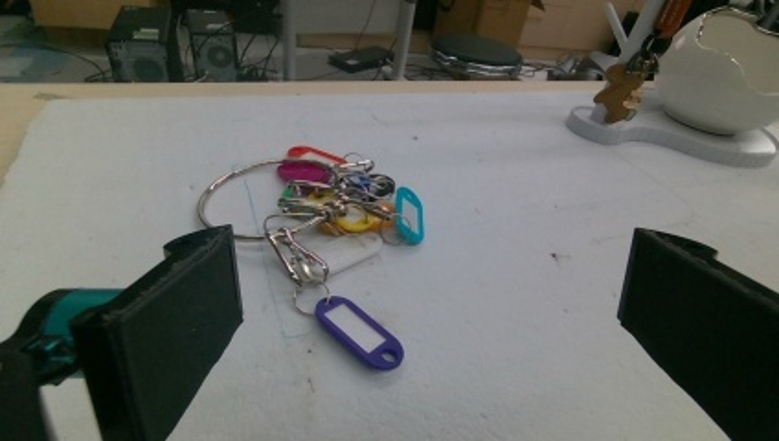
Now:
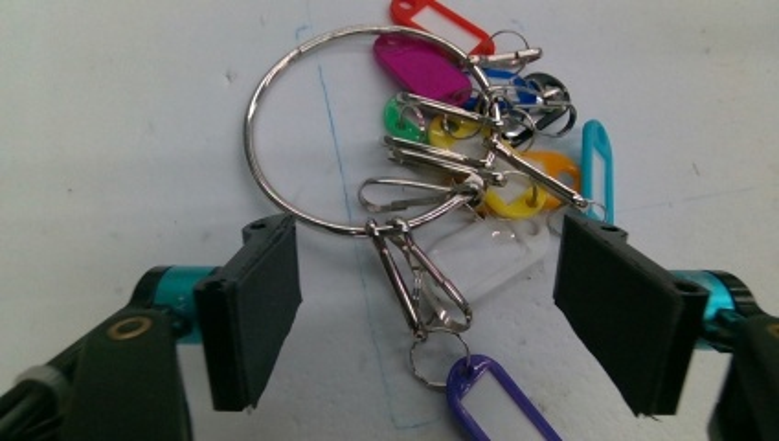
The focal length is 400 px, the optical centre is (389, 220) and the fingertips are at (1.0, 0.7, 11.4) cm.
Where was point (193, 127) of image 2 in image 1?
[168, 209]
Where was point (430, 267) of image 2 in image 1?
[302, 249]
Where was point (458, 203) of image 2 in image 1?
[318, 219]
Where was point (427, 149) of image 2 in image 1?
[303, 201]
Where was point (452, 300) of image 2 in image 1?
[315, 261]
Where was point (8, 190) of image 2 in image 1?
[52, 241]
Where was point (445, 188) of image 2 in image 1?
[311, 214]
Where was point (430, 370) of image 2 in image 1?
[307, 306]
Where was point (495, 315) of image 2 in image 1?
[350, 281]
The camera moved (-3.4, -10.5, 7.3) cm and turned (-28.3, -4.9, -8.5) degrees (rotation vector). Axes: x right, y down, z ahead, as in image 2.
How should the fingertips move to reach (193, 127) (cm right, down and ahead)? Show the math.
Match in image 1: (168, 209)
Lens distortion: small
With the camera's turn undone = (168, 209) rotated by (28.3, 4.9, 8.5) degrees = (198, -40)
Disparity in y = -40 - 127 = -167 px
Pixels from centre = -40 - 220 = -260 px
Depth = (focal length · move down - pixels from centre · move ahead) / disparity = (400 · (-10.5) - (-260) · 7.3) / (-167) = (-4200 - (-1898)) / (-167) = -2302 / (-167) = 13.8 cm
Right of the camera = (x - centre x) · depth / focal length = (193 - 389) · 13.8 / 400 = -6.8 cm
Down from the camera = (y - centre y) · depth / focal length = (127 - 220) · 13.8 / 400 = -3.2 cm
Offset = (right, down, depth) - fingertips = (-6.8, -3.2, 13.8) - (1.0, 0.7, 11.4) = (-7.8, -3.9, 2.4) cm
Between the fingers? no
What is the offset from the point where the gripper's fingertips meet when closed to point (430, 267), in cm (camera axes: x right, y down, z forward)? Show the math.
Match in image 1: (302, 249)
Lens distortion: small
With the camera's turn undone = (302, 249) rotated by (28.3, 4.9, 8.5) degrees = (343, 30)
Disparity in y = 30 - 267 = -237 px
Pixels from centre = 30 - 220 = -190 px
Depth = (focal length · move down - pixels from centre · move ahead) / disparity = (400 · (-10.5) - (-190) · 7.3) / (-237) = (-4200 - (-1387)) / (-237) = -2813 / (-237) = 11.9 cm
Right of the camera = (x - centre x) · depth / focal length = (430 - 389) · 11.9 / 400 = 1.2 cm
Down from the camera = (y - centre y) · depth / focal length = (267 - 220) · 11.9 / 400 = 1.4 cm
Offset = (right, down, depth) - fingertips = (1.2, 1.4, 11.9) - (1.0, 0.7, 11.4) = (0.2, 0.7, 0.5) cm
Between the fingers? yes
